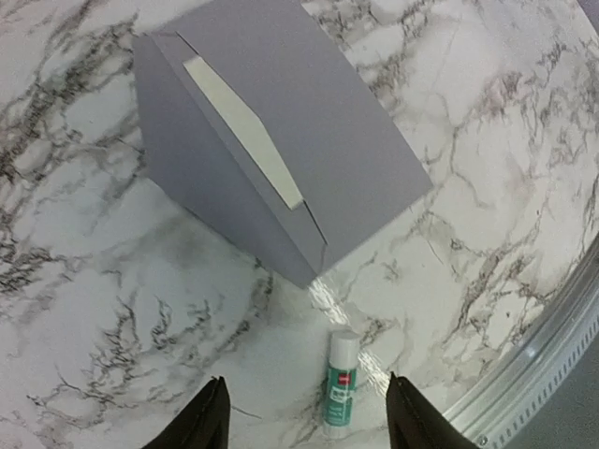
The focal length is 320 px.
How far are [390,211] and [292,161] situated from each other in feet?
0.255

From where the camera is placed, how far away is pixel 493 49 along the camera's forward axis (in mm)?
241

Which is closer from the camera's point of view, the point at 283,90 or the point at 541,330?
the point at 283,90

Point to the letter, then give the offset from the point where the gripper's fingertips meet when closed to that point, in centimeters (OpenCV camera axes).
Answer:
[245,131], offset (-4.1, -11.9, 10.8)

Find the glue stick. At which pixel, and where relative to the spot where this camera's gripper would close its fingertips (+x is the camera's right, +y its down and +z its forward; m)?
(341, 383), offset (0.023, 0.050, 0.104)

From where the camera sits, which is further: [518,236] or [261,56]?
[518,236]

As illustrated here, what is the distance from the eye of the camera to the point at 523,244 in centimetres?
24.5

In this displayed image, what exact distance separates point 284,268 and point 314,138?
0.090 metres

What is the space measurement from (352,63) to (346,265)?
151 mm

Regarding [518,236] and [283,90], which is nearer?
[283,90]

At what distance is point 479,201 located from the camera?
0.771ft

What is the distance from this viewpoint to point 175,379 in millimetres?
196

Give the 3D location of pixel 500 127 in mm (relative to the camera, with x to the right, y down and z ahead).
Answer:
(177, -94, 240)

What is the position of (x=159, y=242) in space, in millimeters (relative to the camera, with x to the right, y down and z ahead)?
(-96, 8, 194)

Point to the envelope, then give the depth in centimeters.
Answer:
(328, 131), 21.1 centimeters

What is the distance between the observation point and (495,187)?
23.8 cm

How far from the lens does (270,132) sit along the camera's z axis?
0.669ft

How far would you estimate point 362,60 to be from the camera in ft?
0.710

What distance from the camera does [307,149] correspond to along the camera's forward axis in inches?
8.20

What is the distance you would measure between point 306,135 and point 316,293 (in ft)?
0.352
